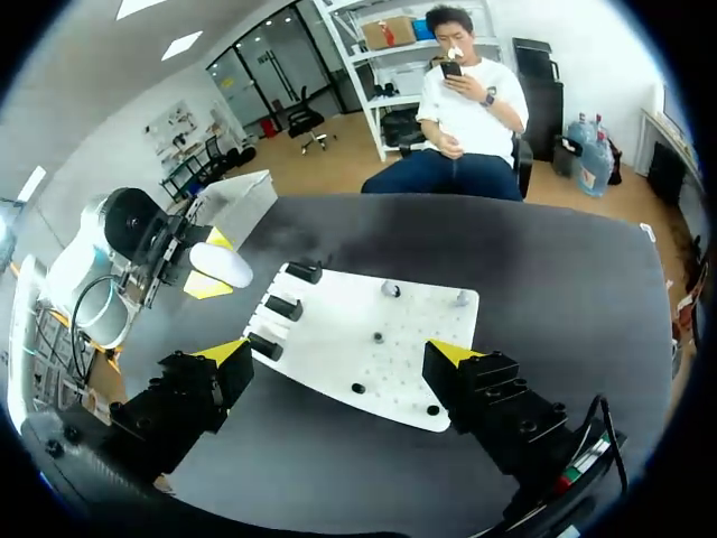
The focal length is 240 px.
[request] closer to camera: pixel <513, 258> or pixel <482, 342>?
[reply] Pixel <482, 342>
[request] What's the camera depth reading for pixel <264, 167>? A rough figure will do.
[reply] About 306 cm
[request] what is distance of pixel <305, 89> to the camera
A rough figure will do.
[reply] About 229 cm
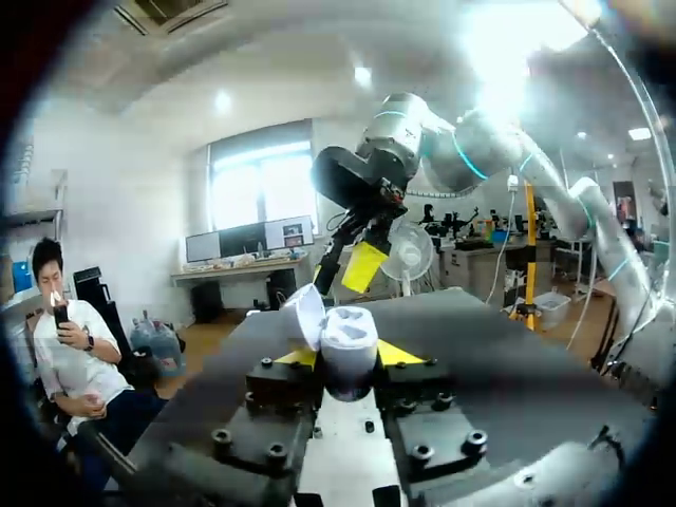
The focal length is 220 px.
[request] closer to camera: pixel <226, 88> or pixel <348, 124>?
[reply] Pixel <226, 88>
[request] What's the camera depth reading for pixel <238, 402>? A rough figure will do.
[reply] About 25 cm
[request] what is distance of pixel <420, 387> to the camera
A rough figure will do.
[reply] About 7 cm
